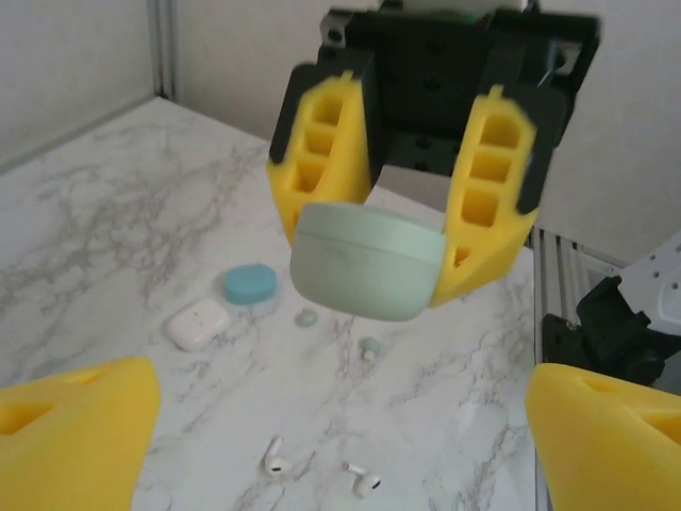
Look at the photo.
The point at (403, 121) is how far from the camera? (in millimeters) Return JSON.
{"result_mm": 174}
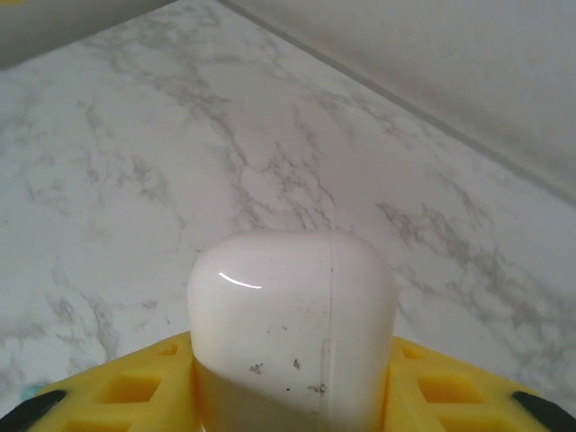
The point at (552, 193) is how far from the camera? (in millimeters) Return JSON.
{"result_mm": 442}
